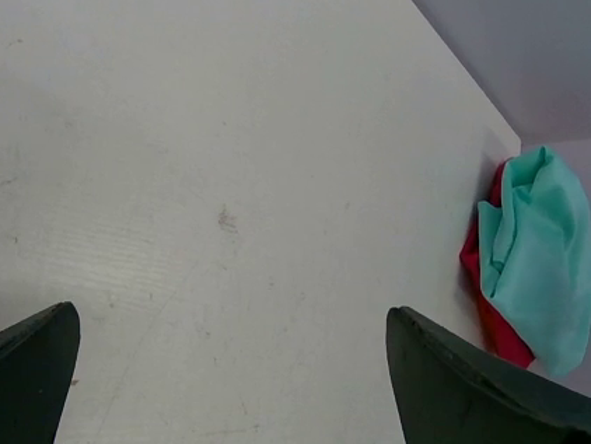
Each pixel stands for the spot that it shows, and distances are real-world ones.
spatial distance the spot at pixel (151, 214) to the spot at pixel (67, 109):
66 mm
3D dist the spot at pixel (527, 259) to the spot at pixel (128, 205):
510 mm
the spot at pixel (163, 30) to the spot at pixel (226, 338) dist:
175 mm
